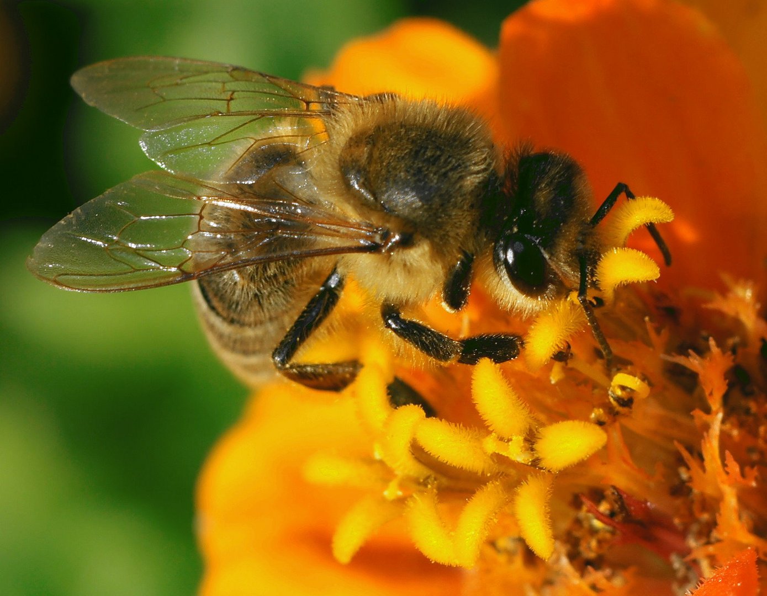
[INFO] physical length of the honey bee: 16 millimeters
